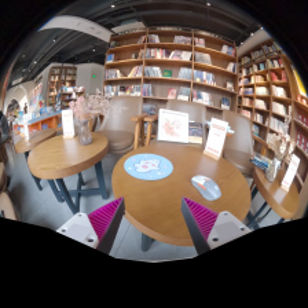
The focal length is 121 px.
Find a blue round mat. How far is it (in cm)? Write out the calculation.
Pixel: (149, 167)
Opposite edges: (124, 166), (172, 166)
Size in the image = 172 - 124 = 48 px
True size ≈ 20.3 cm
Depth = focal length * true size / size in the image = 121 * 20.3 / 48 = 51.2 cm
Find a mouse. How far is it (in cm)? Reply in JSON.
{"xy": [206, 186], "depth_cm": 35.5}
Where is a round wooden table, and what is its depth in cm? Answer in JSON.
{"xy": [145, 206], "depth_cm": 31.0}
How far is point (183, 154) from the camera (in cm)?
63.3
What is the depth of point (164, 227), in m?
0.253
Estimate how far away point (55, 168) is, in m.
0.378
